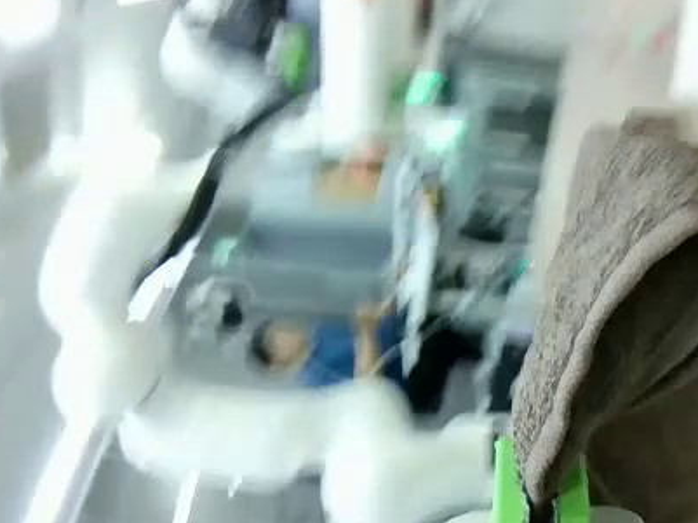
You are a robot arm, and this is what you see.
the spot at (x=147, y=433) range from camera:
0.69 m.
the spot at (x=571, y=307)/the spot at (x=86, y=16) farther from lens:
The spot at (x=86, y=16).
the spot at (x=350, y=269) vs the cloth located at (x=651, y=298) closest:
The cloth located at (x=651, y=298).
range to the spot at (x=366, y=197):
3.15 m.
